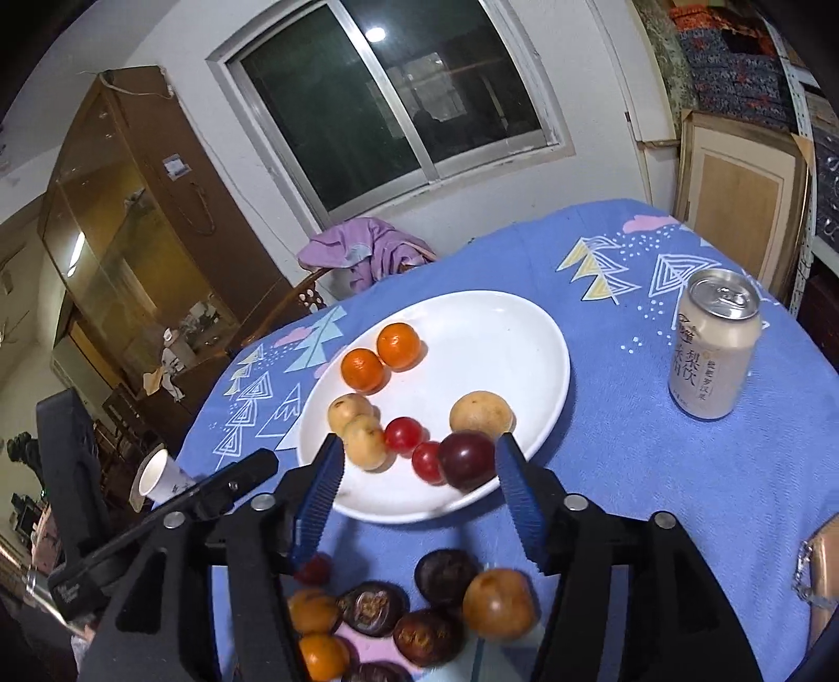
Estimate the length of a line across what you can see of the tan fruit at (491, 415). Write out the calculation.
Real size ≈ 4.5 cm
Endpoints: (452, 407), (513, 420)
Apparent size = √((513 - 452)² + (420 - 407)²) = 62 px
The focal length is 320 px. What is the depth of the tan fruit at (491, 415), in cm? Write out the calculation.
Depth = focal length × real size / apparent size = 320 × 4.5 / 62 = 23.2 cm
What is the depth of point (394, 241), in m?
0.946
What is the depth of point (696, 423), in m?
0.166
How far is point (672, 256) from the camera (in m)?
0.277
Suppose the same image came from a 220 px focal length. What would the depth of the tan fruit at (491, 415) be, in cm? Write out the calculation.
Depth = focal length × real size / apparent size = 220 × 4.5 / 62 = 16.0 cm
